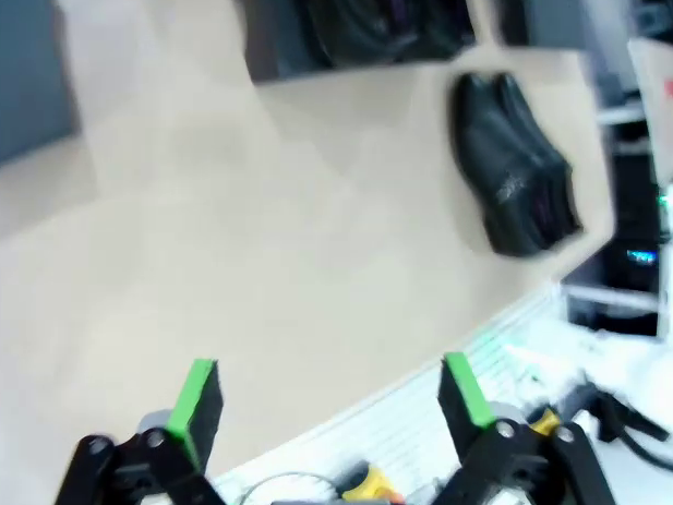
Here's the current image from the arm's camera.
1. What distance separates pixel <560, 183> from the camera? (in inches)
Estimated at 19 inches.
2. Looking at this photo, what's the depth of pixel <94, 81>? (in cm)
It's roughly 31 centimeters from the lens.
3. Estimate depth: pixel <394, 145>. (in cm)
Looks like 46 centimeters.
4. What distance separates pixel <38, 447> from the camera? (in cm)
I'd estimate 30 centimeters.
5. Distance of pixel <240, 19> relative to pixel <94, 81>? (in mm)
Approximately 167 millimeters.
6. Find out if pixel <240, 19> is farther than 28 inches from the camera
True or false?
False
